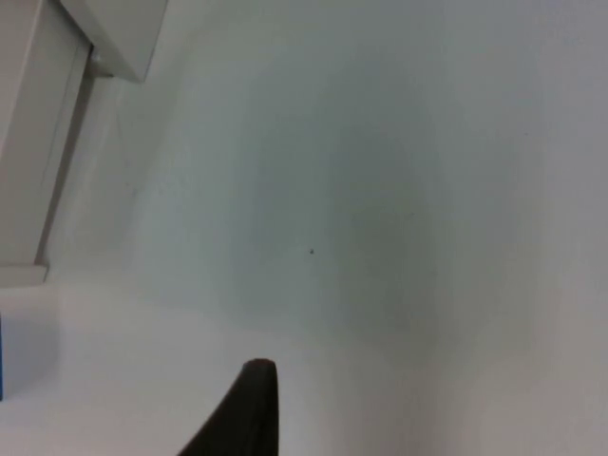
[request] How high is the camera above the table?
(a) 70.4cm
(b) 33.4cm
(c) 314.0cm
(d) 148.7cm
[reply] b
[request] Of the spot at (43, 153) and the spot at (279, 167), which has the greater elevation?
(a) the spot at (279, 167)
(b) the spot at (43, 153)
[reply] b
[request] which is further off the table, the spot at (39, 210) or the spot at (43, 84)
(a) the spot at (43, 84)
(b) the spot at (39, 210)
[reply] a
